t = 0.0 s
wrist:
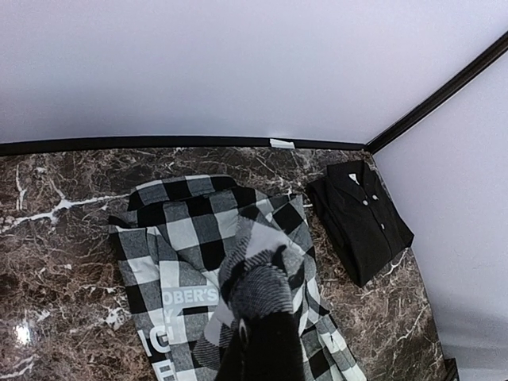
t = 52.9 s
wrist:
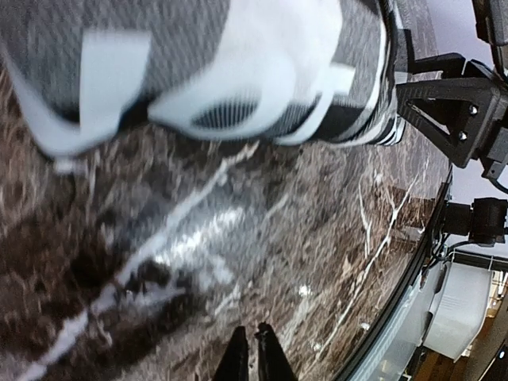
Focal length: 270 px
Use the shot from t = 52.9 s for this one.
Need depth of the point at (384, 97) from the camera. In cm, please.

Roughly 10.1 cm.

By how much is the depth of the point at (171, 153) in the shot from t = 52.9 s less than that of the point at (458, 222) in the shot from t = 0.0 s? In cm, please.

48.9 cm.

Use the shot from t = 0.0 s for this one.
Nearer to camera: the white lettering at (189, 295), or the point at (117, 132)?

The white lettering at (189, 295).

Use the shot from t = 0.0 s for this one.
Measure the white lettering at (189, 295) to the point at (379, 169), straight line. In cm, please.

Roughly 71.3 cm.

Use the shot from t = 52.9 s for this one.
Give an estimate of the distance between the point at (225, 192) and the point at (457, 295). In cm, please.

Roughly 82.0 cm.

